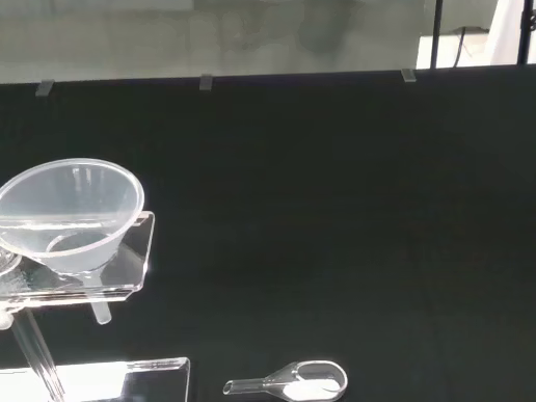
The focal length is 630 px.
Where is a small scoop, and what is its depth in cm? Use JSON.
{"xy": [296, 381], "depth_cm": 55.2}
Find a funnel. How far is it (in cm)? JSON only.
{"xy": [72, 216], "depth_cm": 42.4}
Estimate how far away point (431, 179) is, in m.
0.79
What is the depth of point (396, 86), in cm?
96.6
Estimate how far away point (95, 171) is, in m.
0.42
